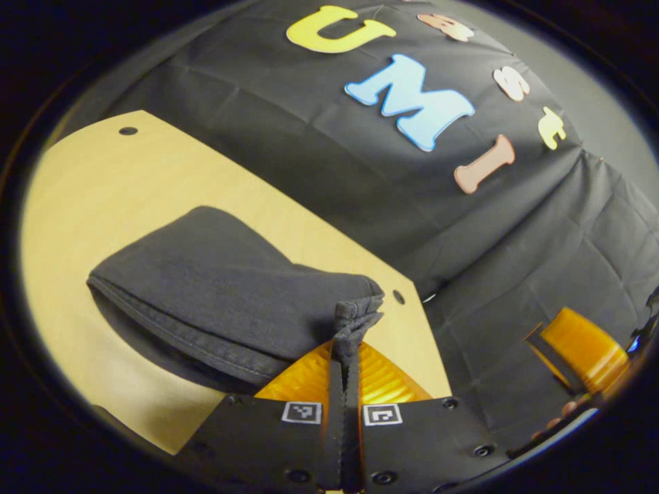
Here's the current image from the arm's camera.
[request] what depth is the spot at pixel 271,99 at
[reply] 59.8 centimeters
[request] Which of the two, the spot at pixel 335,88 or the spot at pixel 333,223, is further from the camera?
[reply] the spot at pixel 333,223
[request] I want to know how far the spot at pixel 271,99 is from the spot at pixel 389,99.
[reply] 42.1 centimeters
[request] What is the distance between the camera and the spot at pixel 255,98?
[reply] 59.1 centimeters
